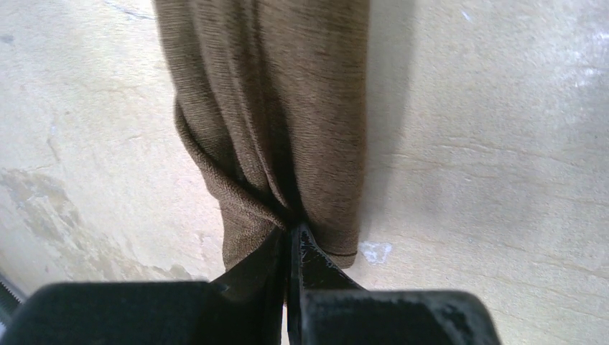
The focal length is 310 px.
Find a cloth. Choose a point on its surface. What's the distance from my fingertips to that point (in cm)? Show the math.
Where the fingertips would meet: pixel (292, 227), depth ≈ 14.8 cm
Cloth: pixel (265, 57), depth ≈ 11.1 cm
Forward = object depth - fingertip depth = 11.1 - 14.8 = -3.7 cm
Right of the fingertips ≈ -0.8 cm
Down from the fingertips ≈ -6.8 cm
Total distance = √(forward² + right² + down²) = √((-3.7)² + (-0.8)² + (-6.8)²) = 7.8 cm
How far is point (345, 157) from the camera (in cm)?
11.9
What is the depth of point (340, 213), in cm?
13.1
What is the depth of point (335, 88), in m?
0.107
